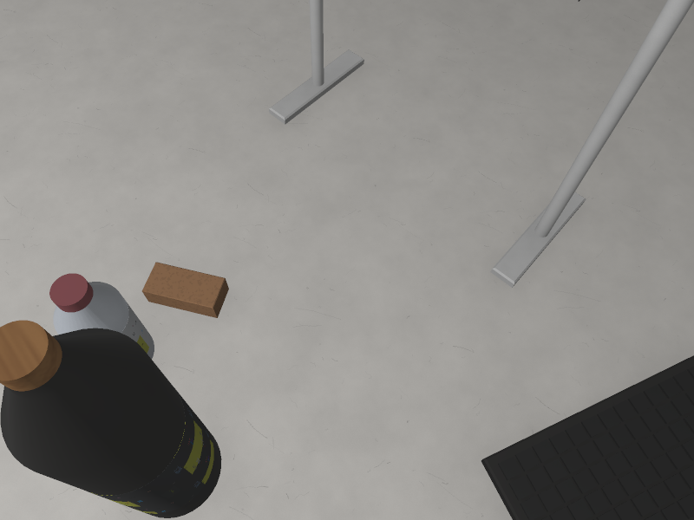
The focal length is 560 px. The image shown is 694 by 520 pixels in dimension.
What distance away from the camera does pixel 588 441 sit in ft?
1.773

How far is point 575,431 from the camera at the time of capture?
0.542 metres

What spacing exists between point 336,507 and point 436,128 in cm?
48.5

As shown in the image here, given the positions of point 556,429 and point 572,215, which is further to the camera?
point 572,215

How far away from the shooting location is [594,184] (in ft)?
2.342

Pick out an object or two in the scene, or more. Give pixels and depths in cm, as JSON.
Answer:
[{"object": "box", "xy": [186, 289], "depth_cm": 59.5}, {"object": "bottle", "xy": [103, 419], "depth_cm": 30.2}]

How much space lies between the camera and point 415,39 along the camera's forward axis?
841mm

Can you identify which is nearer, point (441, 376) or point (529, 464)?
point (529, 464)

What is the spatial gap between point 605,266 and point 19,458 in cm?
60.0

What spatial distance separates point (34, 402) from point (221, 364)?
30.9 cm

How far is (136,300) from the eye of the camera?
617 mm

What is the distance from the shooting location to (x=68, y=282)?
1.523 feet

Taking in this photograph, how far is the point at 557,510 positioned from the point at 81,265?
55.3 centimetres

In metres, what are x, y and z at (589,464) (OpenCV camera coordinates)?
(0.228, 0.192, 0.530)

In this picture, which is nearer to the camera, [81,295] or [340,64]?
[81,295]

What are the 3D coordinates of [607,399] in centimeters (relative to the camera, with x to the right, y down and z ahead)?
(26.0, 14.0, 56.1)

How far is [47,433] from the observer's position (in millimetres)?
290

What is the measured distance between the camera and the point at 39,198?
0.681m
